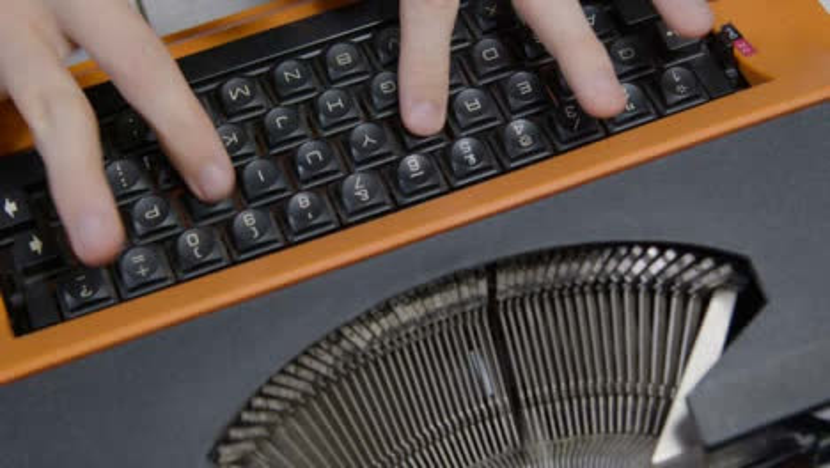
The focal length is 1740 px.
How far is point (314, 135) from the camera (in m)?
0.56
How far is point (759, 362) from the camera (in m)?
0.52
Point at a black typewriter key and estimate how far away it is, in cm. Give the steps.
Pixel: (84, 291)
Edges: (59, 300), (110, 284)
Apparent size = sqrt((110 - 59)^2 + (300 - 284)^2) = 53 px
Actual size: about 1.6 cm
Distance = focal length * actual size / apparent size = 1740 * 1.6 / 53 = 52.5 cm
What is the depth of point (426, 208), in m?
0.54
